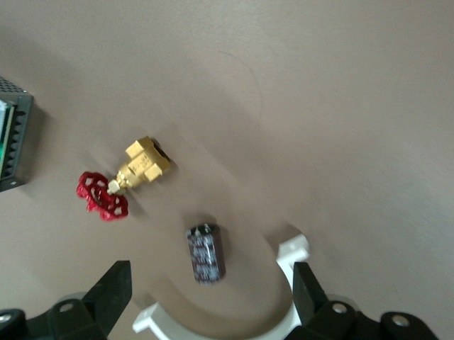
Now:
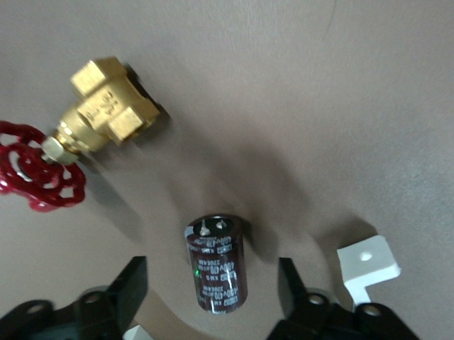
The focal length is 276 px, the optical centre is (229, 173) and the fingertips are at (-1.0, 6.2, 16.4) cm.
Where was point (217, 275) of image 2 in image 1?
[204, 259]
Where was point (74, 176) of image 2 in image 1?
[121, 201]
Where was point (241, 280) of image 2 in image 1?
[220, 262]
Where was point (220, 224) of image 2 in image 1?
[207, 228]
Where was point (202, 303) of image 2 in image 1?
[197, 278]
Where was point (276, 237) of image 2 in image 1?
[242, 237]
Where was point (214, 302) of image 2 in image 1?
[203, 277]
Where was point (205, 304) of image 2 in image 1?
[198, 279]
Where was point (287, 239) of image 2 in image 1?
[249, 238]
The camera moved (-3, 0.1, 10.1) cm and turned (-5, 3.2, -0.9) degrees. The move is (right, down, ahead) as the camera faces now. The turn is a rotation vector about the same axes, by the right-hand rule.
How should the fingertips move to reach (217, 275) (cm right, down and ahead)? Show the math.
Same point in image 1: (204, 259)
Lens distortion: small
With the camera's turn undone = (204, 259) rotated by (5, -3.2, 0.9) degrees = (188, 233)
Disparity in y = 233 - 275 = -42 px
Pixels from centre = 233 - 173 = 60 px
Depth = (focal length · move down - pixels from centre · move ahead) / disparity = (276 · 0.1 - 60 · 10.1) / (-42) = (27.6 - 606) / (-42) = -578.4 / (-42) = 13.8 cm
Right of the camera = (x - centre x) · depth / focal length = (217 - 229) · 13.8 / 276 = -0.6 cm
Down from the camera = (y - centre y) · depth / focal length = (275 - 173) · 13.8 / 276 = 5.1 cm
From the fingertips = (right, down, depth) - fingertips = (-0.6, 5.1, 13.8) - (-1.0, 6.2, 16.4) = (0.4, -1.1, -2.6) cm
Between the fingers? maybe
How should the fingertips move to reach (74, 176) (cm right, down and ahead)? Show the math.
Same point in image 1: (121, 201)
Lens distortion: small
With the camera's turn undone = (121, 201) rotated by (5, -3.2, 0.9) degrees = (103, 175)
Disparity in x = 103 - 74 = 29 px
Pixels from centre = 103 - 229 = -126 px
Depth = (focal length · move right - pixels from centre · move ahead) / disparity = (276 · (-3) - (-126) · 10.1) / 29 = (-828 - (-1272.6)) / 29 = 444.6 / 29 = 15.3 cm
Right of the camera = (x - centre x) · depth / focal length = (74 - 229) · 15.3 / 276 = -8.6 cm
Down from the camera = (y - centre y) · depth / focal length = (176 - 173) · 15.3 / 276 = 0.2 cm
From the fingertips = (right, down, depth) - fingertips = (-8.6, 0.2, 15.3) - (-1.0, 6.2, 16.4) = (-7.6, -6.0, -1.1) cm
Between the fingers? no
